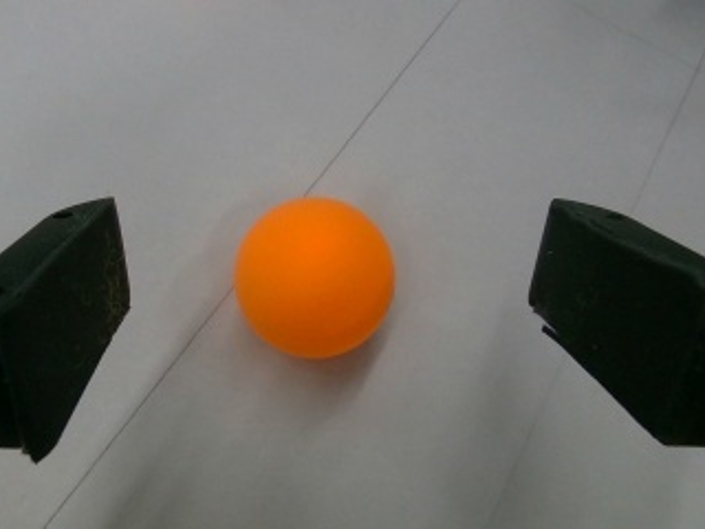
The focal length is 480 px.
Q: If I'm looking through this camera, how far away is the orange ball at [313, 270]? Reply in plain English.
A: I'd say 10.5cm.
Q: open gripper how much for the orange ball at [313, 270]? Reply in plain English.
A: Around 3.7cm, I'd say.
